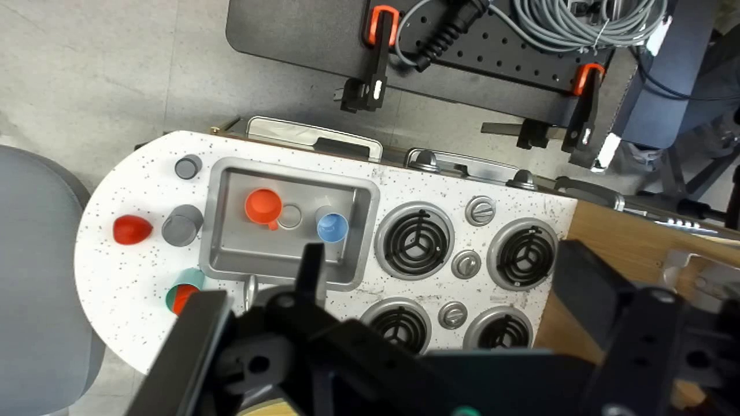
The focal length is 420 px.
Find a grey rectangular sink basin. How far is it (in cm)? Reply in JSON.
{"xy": [245, 250], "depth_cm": 69.2}
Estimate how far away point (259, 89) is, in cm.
109.8
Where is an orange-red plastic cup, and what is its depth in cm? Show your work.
Pixel: (263, 204)
Edges: (246, 198), (280, 214)
Apparent size = sqrt((280 - 246)^2 + (214 - 198)^2) = 38 px
Real size: about 5.6 cm
Distance from the camera = focal length * real size / apparent size = 420 * 5.6 / 38 = 61.9 cm
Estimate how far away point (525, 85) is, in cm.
50.9
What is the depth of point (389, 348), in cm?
8.4
